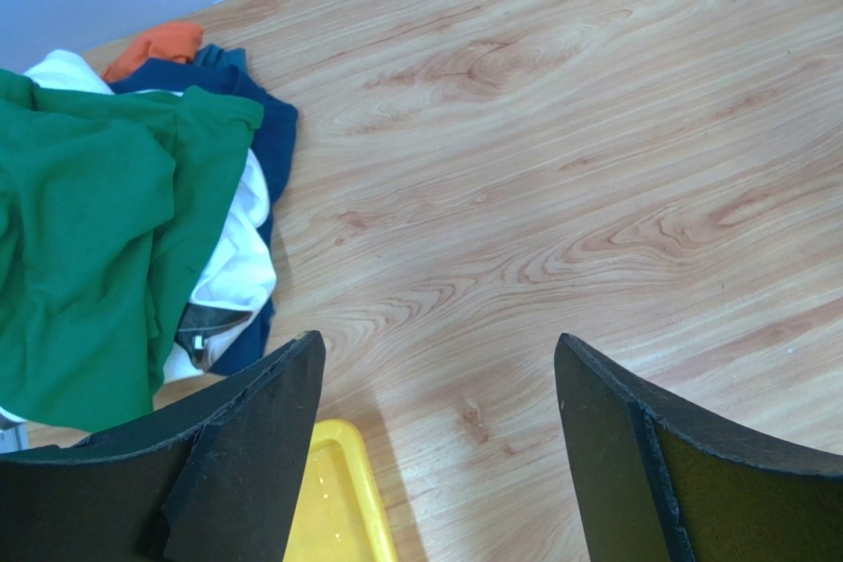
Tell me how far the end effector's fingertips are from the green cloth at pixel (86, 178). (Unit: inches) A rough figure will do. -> ~9 in
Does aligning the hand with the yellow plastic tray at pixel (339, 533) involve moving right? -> no
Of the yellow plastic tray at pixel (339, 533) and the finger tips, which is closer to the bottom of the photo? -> the yellow plastic tray at pixel (339, 533)
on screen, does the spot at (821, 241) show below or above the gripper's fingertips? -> above
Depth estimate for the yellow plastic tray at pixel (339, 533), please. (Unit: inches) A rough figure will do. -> ~14 in
